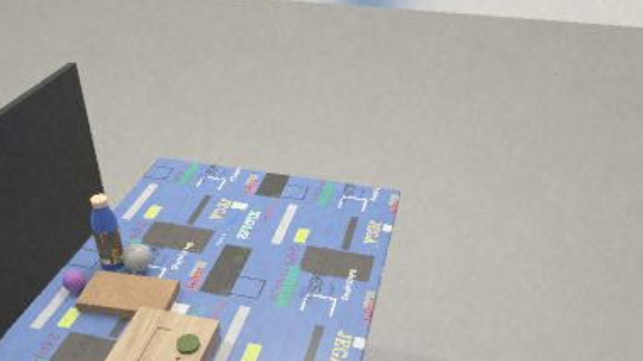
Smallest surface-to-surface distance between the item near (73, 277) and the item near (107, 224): 5.0 centimeters
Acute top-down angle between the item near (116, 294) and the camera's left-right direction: 8°
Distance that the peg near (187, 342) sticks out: 0.8 centimeters
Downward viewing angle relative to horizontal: 32°
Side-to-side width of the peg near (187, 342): 3.9 centimeters
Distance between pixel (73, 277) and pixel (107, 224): 11.9 centimeters
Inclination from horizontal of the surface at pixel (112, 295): 0°
